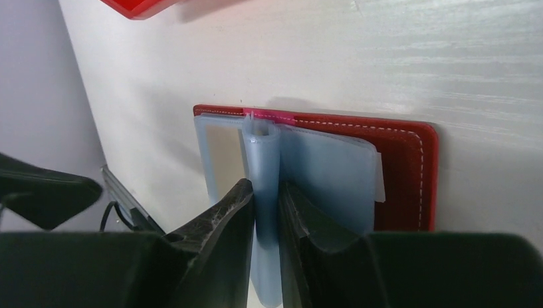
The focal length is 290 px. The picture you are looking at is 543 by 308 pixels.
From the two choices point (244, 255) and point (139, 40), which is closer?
point (244, 255)

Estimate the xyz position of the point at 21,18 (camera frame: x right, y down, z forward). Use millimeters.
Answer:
(-406, -220, 459)

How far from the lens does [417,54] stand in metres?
0.087

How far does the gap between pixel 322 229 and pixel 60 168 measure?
637mm

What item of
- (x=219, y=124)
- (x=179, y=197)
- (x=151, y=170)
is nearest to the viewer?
(x=219, y=124)

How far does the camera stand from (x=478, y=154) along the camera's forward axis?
0.273 ft

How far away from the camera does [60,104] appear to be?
52.5 cm

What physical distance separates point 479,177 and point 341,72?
0.057m

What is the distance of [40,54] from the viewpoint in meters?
0.486

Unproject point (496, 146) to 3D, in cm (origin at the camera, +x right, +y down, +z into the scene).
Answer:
(6.3, -0.2, 8.0)

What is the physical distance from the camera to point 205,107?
193 mm

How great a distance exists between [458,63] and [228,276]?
3.40 inches

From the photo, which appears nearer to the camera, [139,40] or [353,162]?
[353,162]

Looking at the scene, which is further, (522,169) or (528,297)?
(522,169)

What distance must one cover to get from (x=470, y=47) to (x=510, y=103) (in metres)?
0.018

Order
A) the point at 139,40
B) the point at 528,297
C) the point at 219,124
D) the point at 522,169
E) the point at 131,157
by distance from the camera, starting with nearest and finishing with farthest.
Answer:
the point at 528,297
the point at 522,169
the point at 219,124
the point at 139,40
the point at 131,157

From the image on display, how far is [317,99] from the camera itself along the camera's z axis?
4.81 inches

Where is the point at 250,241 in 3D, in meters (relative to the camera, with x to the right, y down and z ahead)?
(-0.009, 0.038, 0.127)

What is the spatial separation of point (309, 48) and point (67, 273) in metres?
0.109

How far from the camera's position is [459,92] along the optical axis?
0.269 feet

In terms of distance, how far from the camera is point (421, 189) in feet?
0.322

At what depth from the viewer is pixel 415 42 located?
8.7cm

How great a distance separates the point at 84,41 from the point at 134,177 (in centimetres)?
20.7
